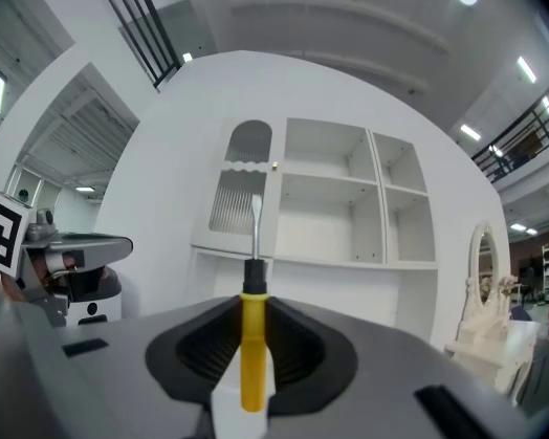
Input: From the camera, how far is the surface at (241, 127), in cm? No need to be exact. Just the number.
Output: 64
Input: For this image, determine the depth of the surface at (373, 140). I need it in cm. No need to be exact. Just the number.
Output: 65
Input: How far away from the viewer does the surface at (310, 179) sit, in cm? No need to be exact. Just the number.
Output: 61
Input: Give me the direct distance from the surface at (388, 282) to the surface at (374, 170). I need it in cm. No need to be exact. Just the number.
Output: 57
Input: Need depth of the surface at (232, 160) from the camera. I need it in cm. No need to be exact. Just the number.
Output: 59
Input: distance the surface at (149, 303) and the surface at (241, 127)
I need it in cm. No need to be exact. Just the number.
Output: 104
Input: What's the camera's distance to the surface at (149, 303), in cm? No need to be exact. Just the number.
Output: 65
